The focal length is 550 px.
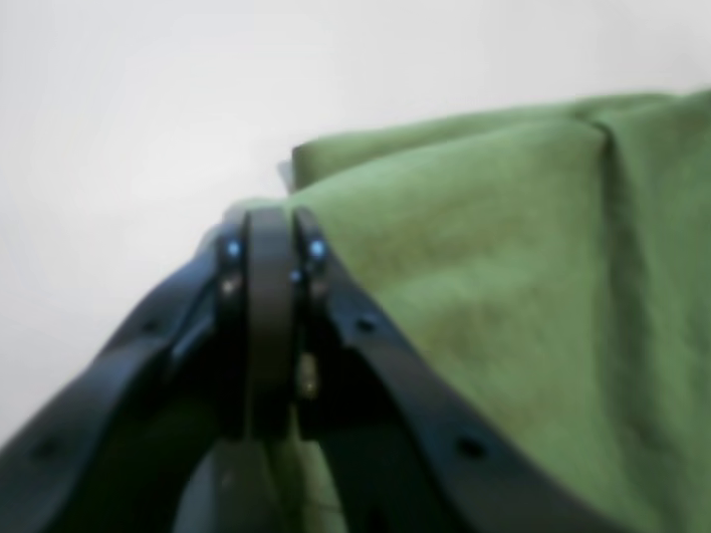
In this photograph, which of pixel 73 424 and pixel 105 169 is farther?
pixel 105 169

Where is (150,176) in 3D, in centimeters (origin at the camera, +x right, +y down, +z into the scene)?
(-5.1, -2.2, 12.9)

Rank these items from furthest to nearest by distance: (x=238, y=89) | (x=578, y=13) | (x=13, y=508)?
(x=578, y=13), (x=238, y=89), (x=13, y=508)

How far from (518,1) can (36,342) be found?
19.4 cm

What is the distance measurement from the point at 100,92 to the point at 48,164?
0.077 feet

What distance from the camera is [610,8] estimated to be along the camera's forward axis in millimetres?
233

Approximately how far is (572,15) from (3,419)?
23.0cm

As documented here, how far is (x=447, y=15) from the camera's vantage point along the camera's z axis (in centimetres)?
18.9

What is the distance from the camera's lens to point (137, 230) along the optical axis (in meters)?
0.12

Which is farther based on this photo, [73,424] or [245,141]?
[245,141]

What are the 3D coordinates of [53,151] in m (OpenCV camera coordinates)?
(-0.071, -0.027, 0.119)

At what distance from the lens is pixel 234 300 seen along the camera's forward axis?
9.3 cm

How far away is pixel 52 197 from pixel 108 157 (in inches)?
0.66

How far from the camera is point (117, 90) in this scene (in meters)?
0.13

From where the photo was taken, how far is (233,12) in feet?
0.50

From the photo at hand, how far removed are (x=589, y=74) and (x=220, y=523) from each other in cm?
20.0

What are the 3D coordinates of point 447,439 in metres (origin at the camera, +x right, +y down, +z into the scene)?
(0.010, 0.020, 0.067)

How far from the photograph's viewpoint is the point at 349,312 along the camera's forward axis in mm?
90

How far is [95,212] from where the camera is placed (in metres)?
0.12

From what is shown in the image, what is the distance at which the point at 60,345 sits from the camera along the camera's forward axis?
11.0cm

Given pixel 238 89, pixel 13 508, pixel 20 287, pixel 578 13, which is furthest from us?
pixel 578 13

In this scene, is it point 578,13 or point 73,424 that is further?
point 578,13
